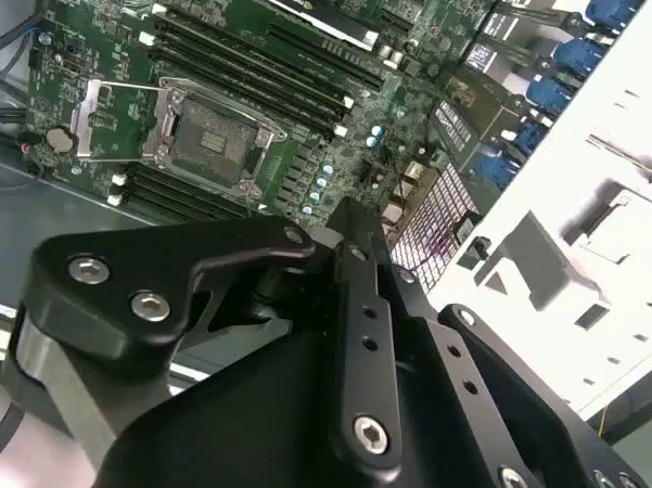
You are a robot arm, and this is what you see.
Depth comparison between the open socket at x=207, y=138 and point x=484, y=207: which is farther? open socket at x=207, y=138
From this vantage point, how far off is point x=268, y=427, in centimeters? 6.5
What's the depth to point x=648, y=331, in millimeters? 458
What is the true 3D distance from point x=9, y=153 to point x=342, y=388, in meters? 0.419
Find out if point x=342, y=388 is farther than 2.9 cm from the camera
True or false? true
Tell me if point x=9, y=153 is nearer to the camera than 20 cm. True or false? false
